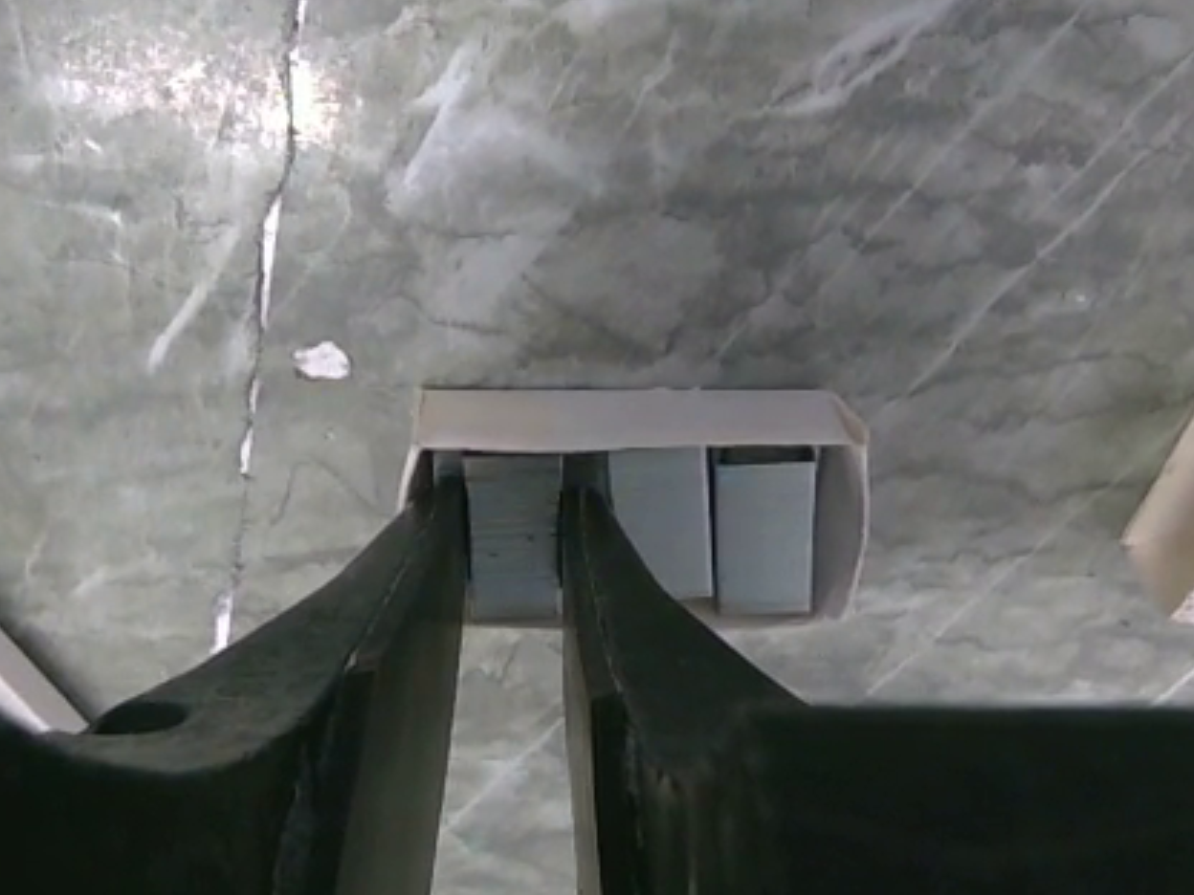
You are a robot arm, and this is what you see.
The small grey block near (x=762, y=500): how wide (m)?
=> approximately 0.012 metres
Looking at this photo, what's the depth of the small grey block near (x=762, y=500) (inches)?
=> approximately 5.7 inches
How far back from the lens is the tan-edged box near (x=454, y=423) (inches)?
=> approximately 5.7 inches
